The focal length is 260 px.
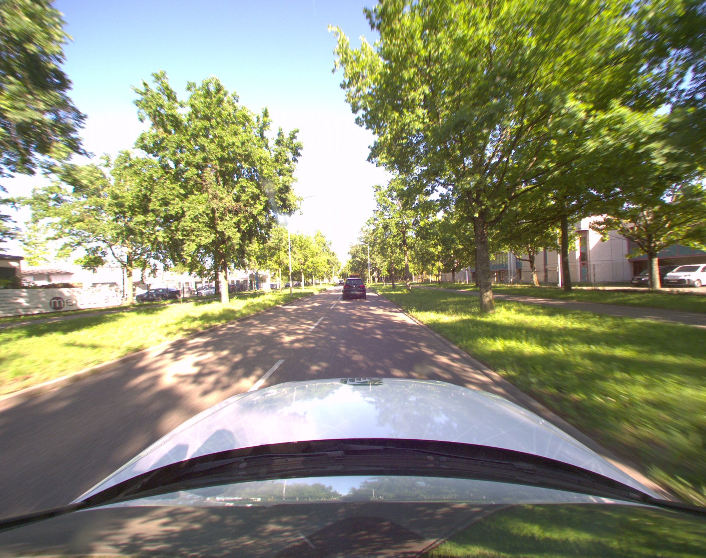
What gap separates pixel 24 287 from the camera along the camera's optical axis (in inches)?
768

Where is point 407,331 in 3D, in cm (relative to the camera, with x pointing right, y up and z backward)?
(140, -153, -750)

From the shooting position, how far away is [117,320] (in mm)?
10821

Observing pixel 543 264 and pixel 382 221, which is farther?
pixel 543 264

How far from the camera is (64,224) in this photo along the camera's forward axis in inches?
633

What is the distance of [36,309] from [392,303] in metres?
22.8

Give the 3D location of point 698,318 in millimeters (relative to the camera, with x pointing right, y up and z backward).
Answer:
(8762, -1047, -6790)

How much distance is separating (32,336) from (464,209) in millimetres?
14705

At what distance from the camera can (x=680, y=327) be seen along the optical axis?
5493 millimetres

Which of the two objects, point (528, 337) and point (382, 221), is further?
point (382, 221)

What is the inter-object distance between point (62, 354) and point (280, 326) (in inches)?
197

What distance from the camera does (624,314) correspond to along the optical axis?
7.31m

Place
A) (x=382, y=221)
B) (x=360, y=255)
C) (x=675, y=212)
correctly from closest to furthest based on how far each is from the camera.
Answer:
(x=675, y=212), (x=382, y=221), (x=360, y=255)

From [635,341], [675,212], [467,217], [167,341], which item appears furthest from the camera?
[675,212]

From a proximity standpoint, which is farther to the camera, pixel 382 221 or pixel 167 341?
pixel 382 221

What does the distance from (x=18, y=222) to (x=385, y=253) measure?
28.6 m

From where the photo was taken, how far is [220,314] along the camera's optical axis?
11.8 meters

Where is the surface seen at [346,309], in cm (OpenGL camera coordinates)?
(-56, -160, -1357)

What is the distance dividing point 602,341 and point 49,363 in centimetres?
1066

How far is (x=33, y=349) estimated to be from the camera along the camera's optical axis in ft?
21.0

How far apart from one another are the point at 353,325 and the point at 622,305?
9960 mm

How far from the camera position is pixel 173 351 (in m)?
6.36

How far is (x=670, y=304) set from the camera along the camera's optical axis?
887 cm
